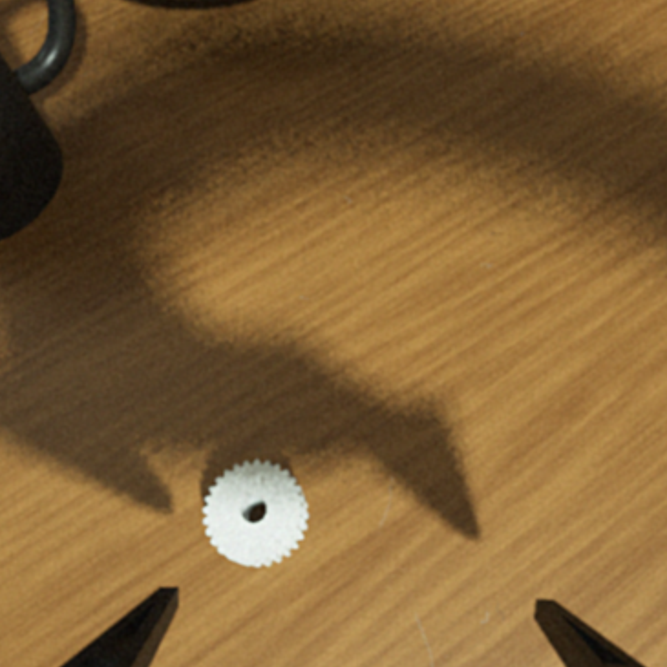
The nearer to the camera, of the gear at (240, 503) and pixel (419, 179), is the gear at (240, 503).
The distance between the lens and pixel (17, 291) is 8.4 in.
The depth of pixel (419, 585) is 6.4 in.
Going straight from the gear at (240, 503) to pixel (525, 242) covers 5.5 in.
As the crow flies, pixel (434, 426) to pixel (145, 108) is 7.2 in.
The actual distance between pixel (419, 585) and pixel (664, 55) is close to 9.8 in.
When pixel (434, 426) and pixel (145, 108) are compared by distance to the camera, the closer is pixel (434, 426).
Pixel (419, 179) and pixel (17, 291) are 6.3 in apart.
